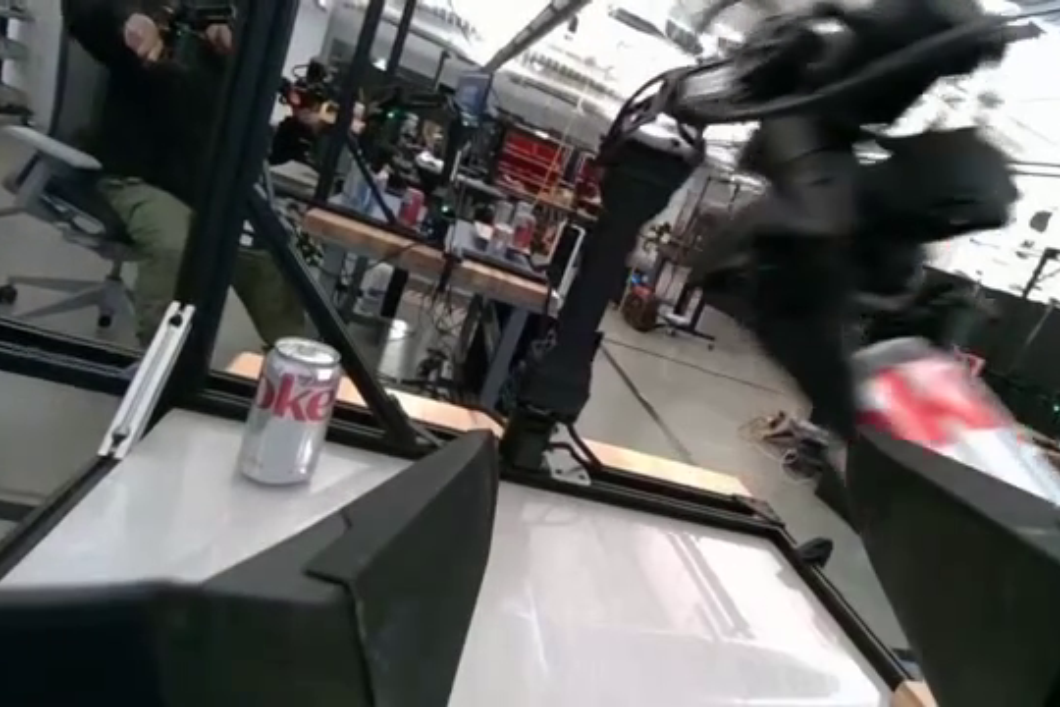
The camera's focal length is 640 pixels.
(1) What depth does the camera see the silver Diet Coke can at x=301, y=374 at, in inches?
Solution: 21.0 in
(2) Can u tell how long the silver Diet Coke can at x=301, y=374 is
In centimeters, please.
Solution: 12.9 cm
